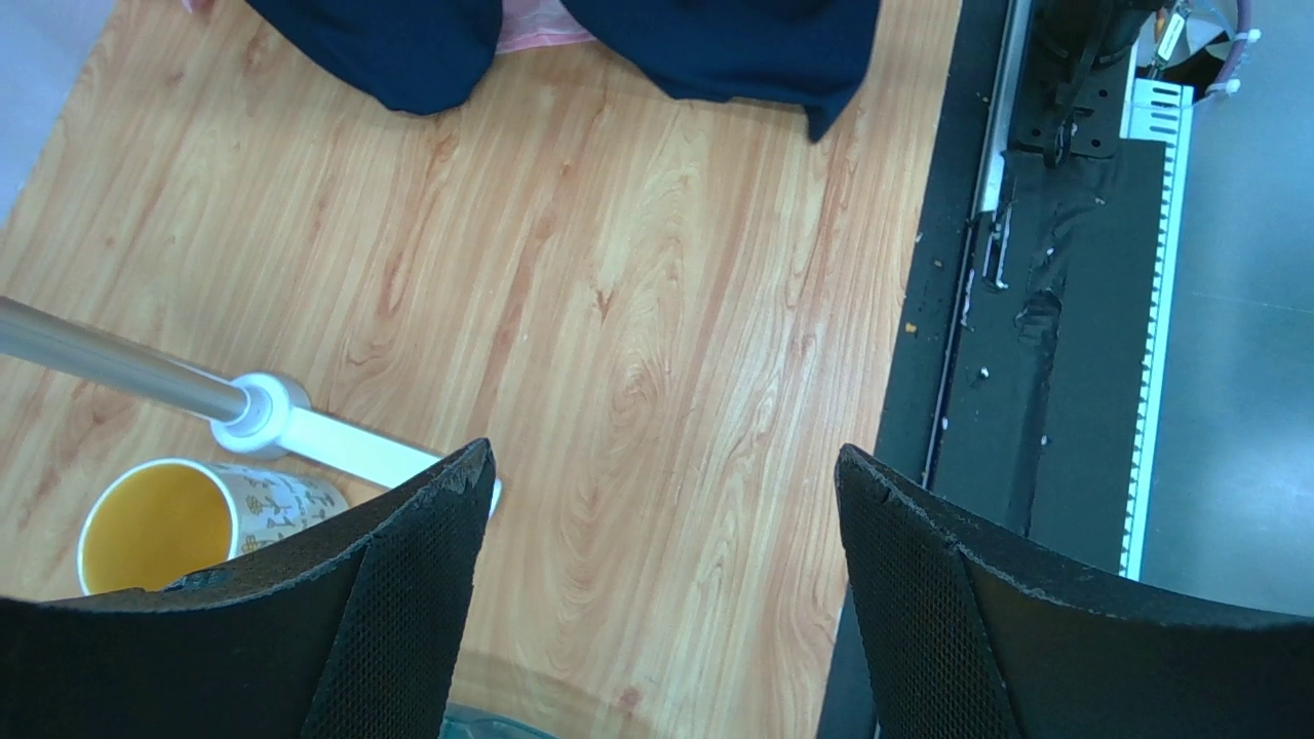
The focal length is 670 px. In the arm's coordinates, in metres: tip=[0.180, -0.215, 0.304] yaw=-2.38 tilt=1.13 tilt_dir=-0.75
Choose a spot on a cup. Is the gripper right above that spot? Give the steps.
Cup: pixel (154, 523)
Spot straight below the gripper: (716, 516)
Gap right in the picture ≈ -0.314 m
Gap up in the picture ≈ -0.012 m
Picture right, in the arm's axes = (cos(yaw), sin(yaw)) = (cos(-2.38), sin(-2.38)) = (-0.724, -0.690)
Picture up, in the arm's axes = (-sin(yaw), cos(yaw)) = (0.690, -0.724)
Move = gap right * picture right + gap up * picture up = -0.314 * (-0.724, -0.690) + (-0.012) * (0.690, -0.724) = (0.219, 0.225) m
New position = tip + move = (0.180, -0.215) + (0.219, 0.225) = (0.399, 0.010) m
Distance to move = sqrt(0.219^2 + 0.225^2) = 0.314 m
Lined up (within 0.02 m)? 0.314 >= 0.02, so no
